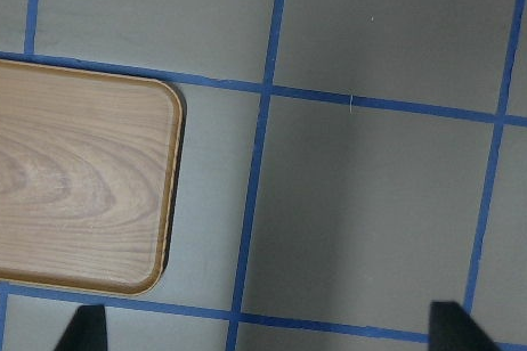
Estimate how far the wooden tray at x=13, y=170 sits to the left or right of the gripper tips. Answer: 227 mm to the left
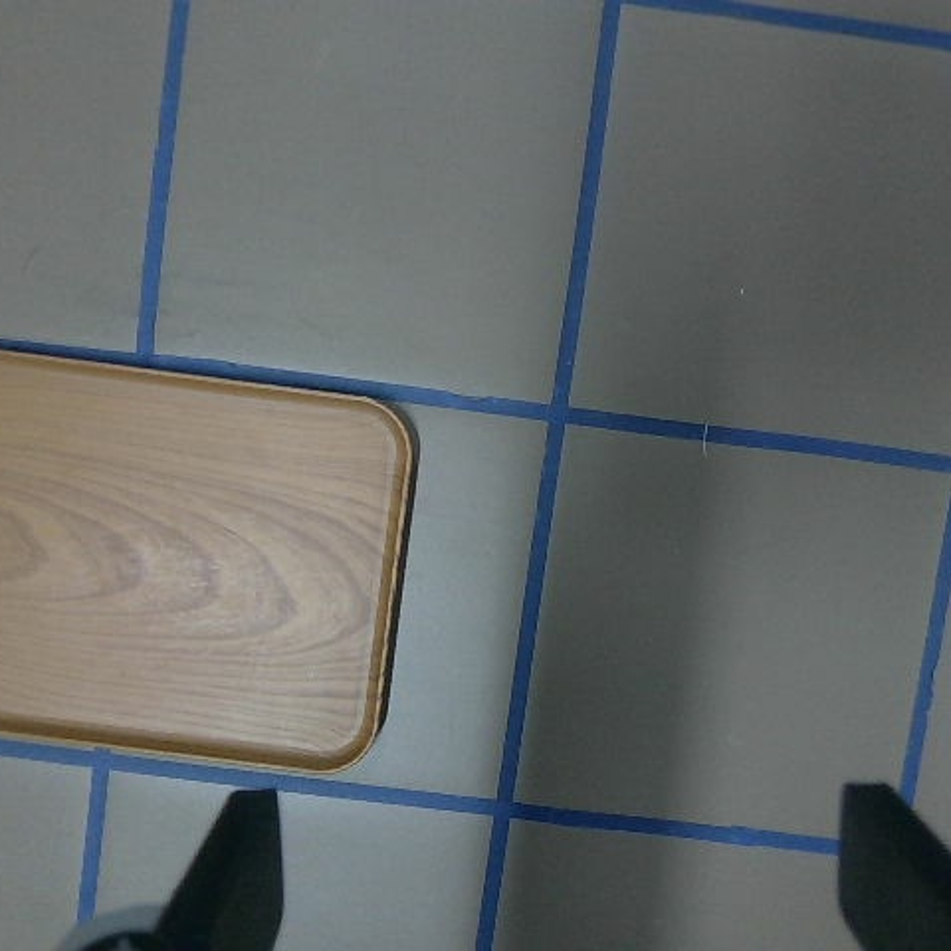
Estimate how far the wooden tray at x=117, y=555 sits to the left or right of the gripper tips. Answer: 227 mm to the left
